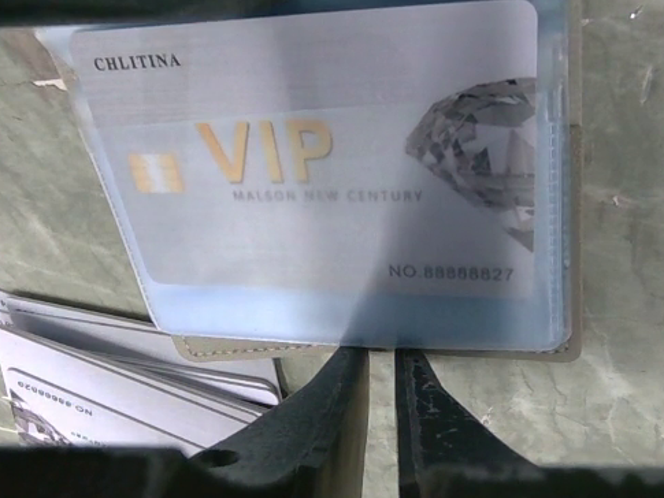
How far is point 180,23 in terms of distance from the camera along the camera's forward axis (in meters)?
0.11

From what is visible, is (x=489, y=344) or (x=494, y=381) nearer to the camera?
(x=489, y=344)

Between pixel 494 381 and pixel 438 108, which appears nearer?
pixel 438 108

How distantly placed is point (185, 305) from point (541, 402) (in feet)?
0.30

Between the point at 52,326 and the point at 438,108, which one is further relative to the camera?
the point at 52,326

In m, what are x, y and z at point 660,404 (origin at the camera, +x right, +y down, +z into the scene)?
(0.080, 0.038, 0.133)

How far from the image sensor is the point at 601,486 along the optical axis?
0.099 ft

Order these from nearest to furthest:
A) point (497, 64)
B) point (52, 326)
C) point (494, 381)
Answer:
point (497, 64), point (494, 381), point (52, 326)

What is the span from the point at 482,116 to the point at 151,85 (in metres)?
0.06

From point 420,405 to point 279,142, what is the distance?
0.05 metres

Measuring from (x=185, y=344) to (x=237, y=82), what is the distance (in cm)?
7.8

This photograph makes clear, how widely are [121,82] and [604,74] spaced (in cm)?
8.8

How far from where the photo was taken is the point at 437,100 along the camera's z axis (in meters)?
0.10

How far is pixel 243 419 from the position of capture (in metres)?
0.17

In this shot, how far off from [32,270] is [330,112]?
0.12 meters

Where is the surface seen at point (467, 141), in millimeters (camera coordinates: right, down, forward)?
(24, -19, 102)

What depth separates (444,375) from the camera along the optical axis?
151 mm

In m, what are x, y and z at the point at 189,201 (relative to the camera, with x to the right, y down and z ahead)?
(-0.029, -0.009, 0.126)

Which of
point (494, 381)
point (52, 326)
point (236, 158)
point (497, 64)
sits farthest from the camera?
point (52, 326)

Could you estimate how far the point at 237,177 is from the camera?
0.393 ft

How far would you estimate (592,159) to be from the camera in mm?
107

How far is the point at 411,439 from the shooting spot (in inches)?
3.19

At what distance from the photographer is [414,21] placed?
96 millimetres
